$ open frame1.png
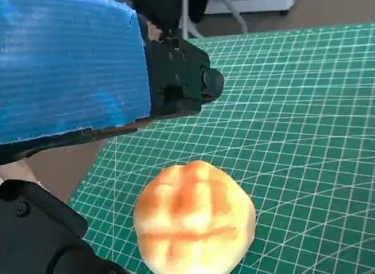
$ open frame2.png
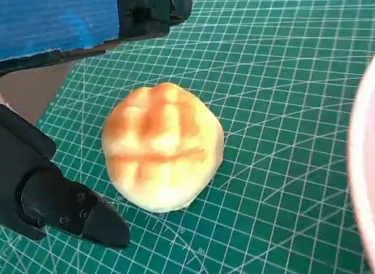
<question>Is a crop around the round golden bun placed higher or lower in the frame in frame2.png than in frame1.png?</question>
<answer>higher</answer>
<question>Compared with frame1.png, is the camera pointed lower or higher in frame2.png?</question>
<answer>lower</answer>
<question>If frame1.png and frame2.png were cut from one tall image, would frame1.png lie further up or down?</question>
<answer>up</answer>
